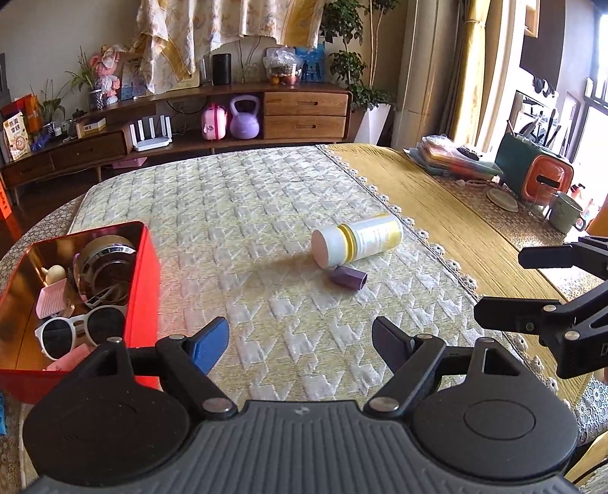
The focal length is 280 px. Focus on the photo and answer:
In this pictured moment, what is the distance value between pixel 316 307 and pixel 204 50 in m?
1.705

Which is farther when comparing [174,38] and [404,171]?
[174,38]

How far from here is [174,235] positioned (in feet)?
1.174

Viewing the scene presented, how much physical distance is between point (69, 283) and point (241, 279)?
20.4 cm

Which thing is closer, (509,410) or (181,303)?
(509,410)

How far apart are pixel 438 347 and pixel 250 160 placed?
0.530 m

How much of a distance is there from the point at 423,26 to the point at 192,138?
161.4 centimetres

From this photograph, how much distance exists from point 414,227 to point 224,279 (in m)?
0.280

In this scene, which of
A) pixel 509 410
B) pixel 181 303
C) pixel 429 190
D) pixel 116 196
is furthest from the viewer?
pixel 429 190

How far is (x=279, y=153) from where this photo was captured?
1.908ft

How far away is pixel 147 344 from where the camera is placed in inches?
8.22

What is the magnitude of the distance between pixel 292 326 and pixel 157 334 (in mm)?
133

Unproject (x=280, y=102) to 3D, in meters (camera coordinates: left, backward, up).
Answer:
(0.115, -1.456, 0.854)

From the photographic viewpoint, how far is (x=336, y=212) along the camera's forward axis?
1.372 feet

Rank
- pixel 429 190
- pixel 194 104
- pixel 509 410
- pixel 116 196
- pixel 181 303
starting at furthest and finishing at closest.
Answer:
pixel 194 104 > pixel 429 190 > pixel 116 196 > pixel 181 303 > pixel 509 410

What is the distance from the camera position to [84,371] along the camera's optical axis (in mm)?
62

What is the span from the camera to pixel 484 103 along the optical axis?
131.2 cm

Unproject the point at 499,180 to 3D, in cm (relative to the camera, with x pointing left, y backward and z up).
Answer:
(-53.1, -60.9, 19.5)

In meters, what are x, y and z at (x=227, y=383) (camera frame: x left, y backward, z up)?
(0.061, -0.214, -0.108)

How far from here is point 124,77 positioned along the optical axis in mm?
1321

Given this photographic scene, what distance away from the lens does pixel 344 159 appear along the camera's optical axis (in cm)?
58.5

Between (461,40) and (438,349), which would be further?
(461,40)

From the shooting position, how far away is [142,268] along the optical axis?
0.236 metres
